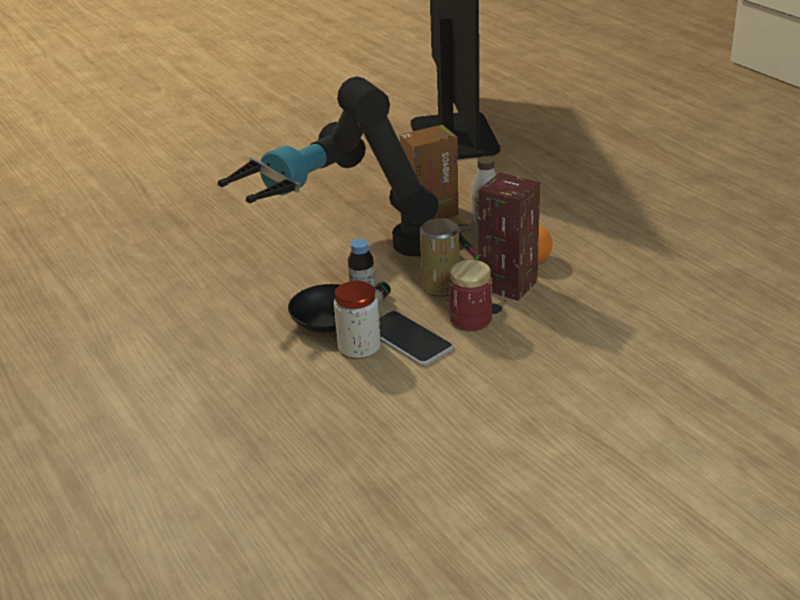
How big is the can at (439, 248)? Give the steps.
True size ≈ 13.4 cm
Edge pixels: (438, 218), (441, 296)
Size in pixels = √((441 − 438)² + (296 − 218)²) = 78 px
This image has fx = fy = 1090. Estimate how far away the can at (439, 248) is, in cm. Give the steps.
Depth = focal length × true size ÷ size in pixels = 1090 × 13.4 ÷ 78 = 187.3 cm
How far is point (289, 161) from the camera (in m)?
1.84
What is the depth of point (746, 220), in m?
2.05
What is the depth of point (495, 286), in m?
1.87
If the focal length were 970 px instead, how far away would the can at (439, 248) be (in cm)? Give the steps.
Depth = focal length × true size ÷ size in pixels = 970 × 13.4 ÷ 78 = 166.6 cm
